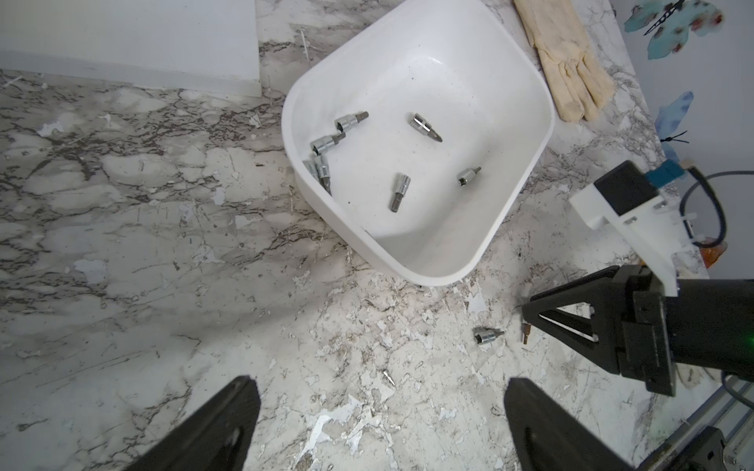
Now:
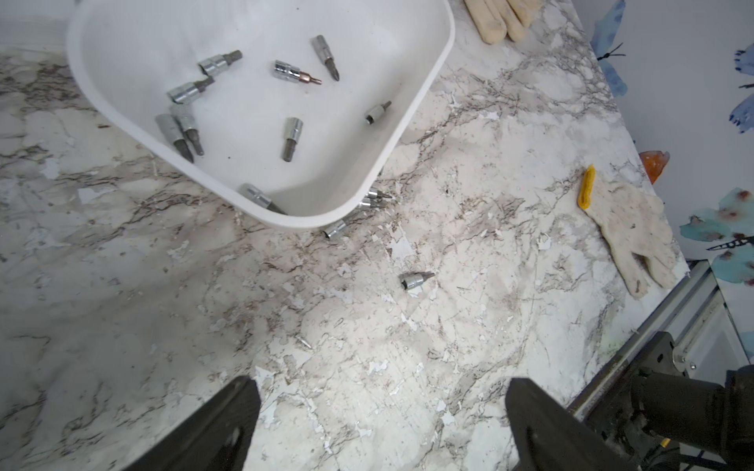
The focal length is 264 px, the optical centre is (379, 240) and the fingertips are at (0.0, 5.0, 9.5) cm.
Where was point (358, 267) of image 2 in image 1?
[439, 315]
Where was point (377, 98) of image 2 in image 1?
[468, 162]
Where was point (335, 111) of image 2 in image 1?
[434, 171]
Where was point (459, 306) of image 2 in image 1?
[522, 367]
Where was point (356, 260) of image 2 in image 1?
[438, 308]
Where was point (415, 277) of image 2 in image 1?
[487, 332]
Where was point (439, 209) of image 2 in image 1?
[511, 270]
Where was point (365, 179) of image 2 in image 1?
[477, 248]
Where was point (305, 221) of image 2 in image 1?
[431, 281]
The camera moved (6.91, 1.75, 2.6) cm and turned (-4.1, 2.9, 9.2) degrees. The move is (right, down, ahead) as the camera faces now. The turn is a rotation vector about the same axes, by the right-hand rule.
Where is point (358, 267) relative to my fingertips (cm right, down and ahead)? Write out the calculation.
Match in image 1: (439, 315)
Lens distortion: small
With the camera's turn undone = (439, 315) rotated by (4.1, -2.9, -9.2) degrees = (434, 285)
Parallax in x = 434 - 358 = 76 px
Pixels from centre = 434 - 379 = 55 px
Depth = (focal length * move right - pixels from centre * move ahead) / parallax = (264 * 6.91 - 55 * 2.6) / 76 = (1824.24 - 143) / 76 = 1681.24 / 76 = 22.1 cm
Right of the camera ~ -1.8 cm
Down from the camera ~ 2.1 cm
From the fingertips = (right, down, depth) - fingertips = (-1.8, 2.1, 22.1) - (0.0, 5.0, 9.5) = (-1.8, -2.9, 12.6) cm
If I closed now, would that point be between the fingertips? no
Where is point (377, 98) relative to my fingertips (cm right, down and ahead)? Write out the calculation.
Match in image 1: (468, 162)
Lens distortion: small
With the camera's turn undone = (468, 162) rotated by (4.1, -2.9, -9.2) degrees = (440, 130)
Parallax in x = 440 - 377 = 63 px
Pixels from centre = 440 - 379 = 61 px
Depth = (focal length * move right - pixels from centre * move ahead) / parallax = (264 * 6.91 - 61 * 2.6) / 63 = (1824.24 - 158.6) / 63 = 1665.64 / 63 = 26.4 cm
Right of the camera ~ -0.2 cm
Down from the camera ~ -13.3 cm
From the fingertips = (right, down, depth) - fingertips = (-0.2, -13.3, 26.4) - (0.0, 5.0, 9.5) = (-0.2, -18.3, 16.9) cm
If I closed now, would that point be between the fingertips? no
